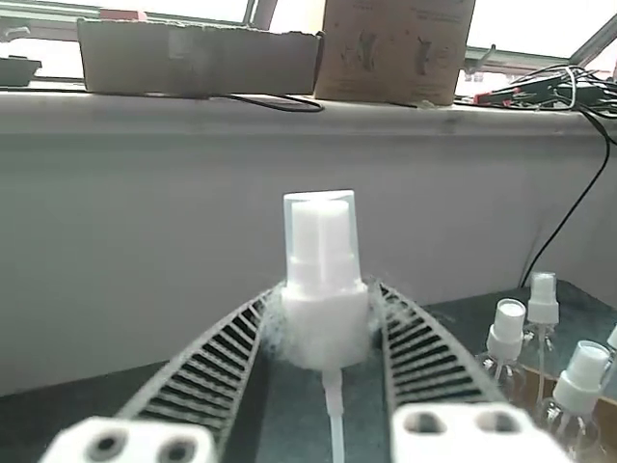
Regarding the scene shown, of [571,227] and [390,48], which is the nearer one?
[390,48]

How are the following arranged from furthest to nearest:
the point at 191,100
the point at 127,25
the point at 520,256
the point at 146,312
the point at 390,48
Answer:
the point at 520,256
the point at 390,48
the point at 146,312
the point at 191,100
the point at 127,25

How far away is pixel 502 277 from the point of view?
65.1cm

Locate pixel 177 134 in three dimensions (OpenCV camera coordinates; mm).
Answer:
(-111, -82, 370)

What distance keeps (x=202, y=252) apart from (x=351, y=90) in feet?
0.77

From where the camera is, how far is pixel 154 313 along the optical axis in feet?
1.42

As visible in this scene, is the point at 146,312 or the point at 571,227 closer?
the point at 146,312

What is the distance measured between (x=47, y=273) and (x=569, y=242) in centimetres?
71.4

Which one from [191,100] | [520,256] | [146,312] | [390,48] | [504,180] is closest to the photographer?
[191,100]

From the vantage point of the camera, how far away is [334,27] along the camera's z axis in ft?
1.48

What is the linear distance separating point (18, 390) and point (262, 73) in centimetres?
36.1

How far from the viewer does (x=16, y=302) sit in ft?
1.24

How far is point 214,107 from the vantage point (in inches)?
14.46

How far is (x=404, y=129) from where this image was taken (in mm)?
475

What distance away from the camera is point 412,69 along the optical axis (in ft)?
1.57

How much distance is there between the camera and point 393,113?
464 millimetres

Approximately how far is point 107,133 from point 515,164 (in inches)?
19.58

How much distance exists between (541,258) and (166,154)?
577mm

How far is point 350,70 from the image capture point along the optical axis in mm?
465

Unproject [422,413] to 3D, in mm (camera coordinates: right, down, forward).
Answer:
(20, 32, 78)

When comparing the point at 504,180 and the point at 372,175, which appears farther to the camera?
the point at 504,180

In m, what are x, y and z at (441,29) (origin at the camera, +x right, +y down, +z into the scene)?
(0.142, -0.216, 0.468)

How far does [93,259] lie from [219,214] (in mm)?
119
